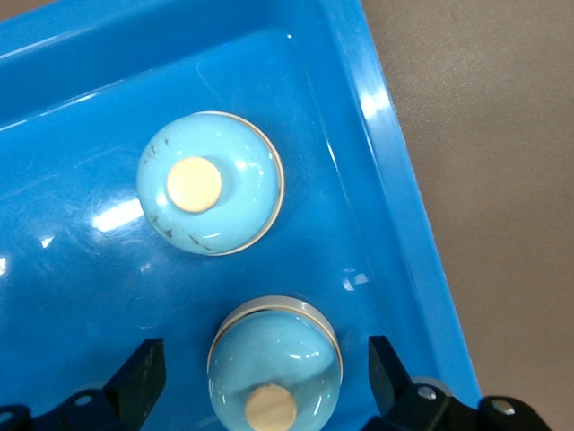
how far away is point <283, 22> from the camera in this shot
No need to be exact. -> Relative to the camera, point <283, 22> sits at a depth of 0.15 meters.
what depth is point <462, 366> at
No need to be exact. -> In this image, the depth of point <462, 366> is roughly 0.14 meters.
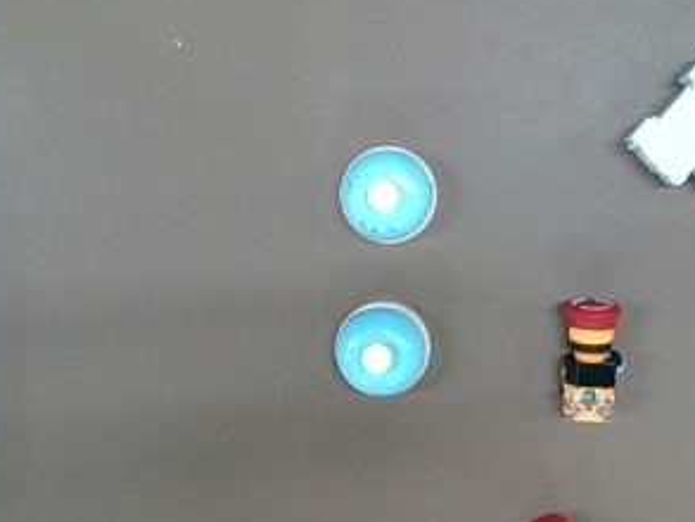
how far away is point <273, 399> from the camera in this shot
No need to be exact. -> Relative to the camera, point <273, 399> sits at a depth of 0.65 meters.
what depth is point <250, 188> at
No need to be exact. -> In this image, the depth of point <250, 188> is roughly 0.64 meters.
